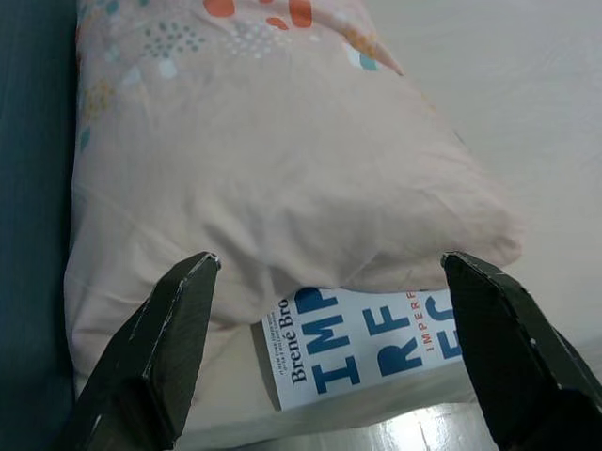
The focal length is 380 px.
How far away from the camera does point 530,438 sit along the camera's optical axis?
7.1 centimetres

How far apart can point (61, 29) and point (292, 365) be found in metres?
0.53

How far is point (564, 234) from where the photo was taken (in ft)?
1.42

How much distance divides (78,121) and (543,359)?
42.4 centimetres

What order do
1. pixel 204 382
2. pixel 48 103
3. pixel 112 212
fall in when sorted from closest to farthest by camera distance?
pixel 112 212 → pixel 204 382 → pixel 48 103

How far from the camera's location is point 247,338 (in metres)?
0.37

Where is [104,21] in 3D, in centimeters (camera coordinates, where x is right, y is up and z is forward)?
(-21.7, 22.1, 41.4)

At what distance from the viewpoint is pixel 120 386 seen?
6.4cm

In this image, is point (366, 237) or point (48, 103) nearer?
point (366, 237)

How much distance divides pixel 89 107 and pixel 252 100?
16.3 centimetres

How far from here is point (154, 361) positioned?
68 millimetres

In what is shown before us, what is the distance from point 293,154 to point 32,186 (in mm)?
265

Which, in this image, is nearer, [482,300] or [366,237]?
[482,300]

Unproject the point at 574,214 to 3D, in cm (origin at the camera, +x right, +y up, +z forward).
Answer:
(31.6, 1.2, 44.8)

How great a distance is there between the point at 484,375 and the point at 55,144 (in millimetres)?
496

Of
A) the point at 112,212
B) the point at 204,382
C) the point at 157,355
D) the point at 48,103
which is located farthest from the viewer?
the point at 48,103

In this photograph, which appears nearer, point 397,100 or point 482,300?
point 482,300

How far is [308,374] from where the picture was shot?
35.6 cm

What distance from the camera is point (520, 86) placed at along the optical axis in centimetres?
55.0

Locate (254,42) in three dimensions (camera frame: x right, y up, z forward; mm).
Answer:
(-48, 175, 367)

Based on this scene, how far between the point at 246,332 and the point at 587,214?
0.41m

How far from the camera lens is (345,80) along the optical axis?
0.36m

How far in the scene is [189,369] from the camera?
0.286ft
